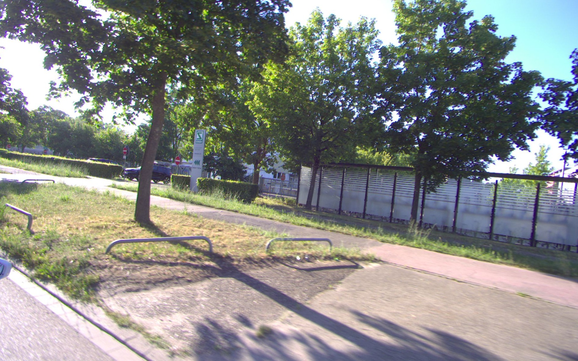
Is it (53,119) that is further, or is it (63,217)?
(53,119)

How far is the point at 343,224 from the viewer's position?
11070mm

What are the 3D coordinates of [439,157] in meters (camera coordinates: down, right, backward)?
(-1.26, 6.30, -12.52)

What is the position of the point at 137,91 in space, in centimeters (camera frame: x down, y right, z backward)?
(-190, -313, -607)

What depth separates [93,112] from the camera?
679cm

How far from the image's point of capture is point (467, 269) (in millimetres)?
6407

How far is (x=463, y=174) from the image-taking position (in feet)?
36.3

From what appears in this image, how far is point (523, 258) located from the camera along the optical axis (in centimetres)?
798

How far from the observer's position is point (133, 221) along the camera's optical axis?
24.0 feet

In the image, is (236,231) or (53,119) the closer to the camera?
(236,231)

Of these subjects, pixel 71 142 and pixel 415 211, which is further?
pixel 71 142

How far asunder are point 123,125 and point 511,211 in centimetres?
1549

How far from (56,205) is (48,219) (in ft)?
9.88

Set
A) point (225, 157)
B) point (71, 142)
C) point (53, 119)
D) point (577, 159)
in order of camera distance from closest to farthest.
point (577, 159) < point (225, 157) < point (71, 142) < point (53, 119)

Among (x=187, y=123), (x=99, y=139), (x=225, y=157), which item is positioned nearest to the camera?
(x=187, y=123)

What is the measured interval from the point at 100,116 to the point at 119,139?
58.6m

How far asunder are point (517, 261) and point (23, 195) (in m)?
15.1

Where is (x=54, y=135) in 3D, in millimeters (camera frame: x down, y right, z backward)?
(-11392, -52869, -66748)

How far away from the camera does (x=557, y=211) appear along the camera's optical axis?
41.1 feet

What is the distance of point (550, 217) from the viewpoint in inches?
497

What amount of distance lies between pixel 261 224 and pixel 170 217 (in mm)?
2774

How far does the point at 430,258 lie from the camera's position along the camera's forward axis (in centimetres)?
706

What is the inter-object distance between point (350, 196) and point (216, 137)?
1026 cm
